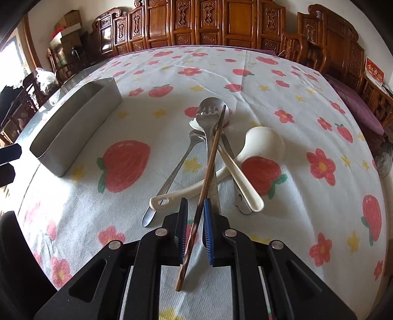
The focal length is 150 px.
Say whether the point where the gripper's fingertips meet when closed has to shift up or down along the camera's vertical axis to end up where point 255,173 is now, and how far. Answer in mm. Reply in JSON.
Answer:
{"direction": "up", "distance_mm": 29}

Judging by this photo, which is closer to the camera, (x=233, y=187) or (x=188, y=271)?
(x=188, y=271)

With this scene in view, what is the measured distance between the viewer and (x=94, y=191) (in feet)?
0.509

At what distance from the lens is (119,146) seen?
192 mm

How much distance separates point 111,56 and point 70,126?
5.620 ft

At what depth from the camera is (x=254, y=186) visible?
14.6cm

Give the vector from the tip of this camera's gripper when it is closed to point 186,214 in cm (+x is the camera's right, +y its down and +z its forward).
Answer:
(-0.7, -0.2, -2.7)

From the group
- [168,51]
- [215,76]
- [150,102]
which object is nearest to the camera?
[150,102]

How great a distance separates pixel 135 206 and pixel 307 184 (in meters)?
0.192

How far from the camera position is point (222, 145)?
16.6 centimetres

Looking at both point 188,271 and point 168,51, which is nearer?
point 188,271

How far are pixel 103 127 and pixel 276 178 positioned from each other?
10.66 inches

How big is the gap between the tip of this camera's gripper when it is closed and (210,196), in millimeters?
16

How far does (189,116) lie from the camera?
212 mm

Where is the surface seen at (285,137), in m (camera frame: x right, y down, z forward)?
(0.122, -0.039, 0.179)

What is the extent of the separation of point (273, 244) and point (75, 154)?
10.65 inches

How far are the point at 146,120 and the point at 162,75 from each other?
7.08 inches

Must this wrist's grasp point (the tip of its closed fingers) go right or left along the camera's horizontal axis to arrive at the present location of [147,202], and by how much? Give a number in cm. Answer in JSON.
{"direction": "left", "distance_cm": 5.0}

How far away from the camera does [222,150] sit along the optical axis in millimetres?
156

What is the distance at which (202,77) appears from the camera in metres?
0.287

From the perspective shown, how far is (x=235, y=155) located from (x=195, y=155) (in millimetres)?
46

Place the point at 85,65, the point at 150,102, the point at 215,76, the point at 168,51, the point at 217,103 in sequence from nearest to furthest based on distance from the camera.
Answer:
the point at 217,103, the point at 150,102, the point at 215,76, the point at 168,51, the point at 85,65

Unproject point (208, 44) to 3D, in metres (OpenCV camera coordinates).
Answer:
(0.102, -0.965, 0.924)

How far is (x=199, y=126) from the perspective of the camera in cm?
16.8

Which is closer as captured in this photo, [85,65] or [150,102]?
[150,102]

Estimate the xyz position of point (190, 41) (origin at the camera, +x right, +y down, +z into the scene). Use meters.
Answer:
(-0.047, -1.027, 0.938)

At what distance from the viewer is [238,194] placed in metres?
0.141
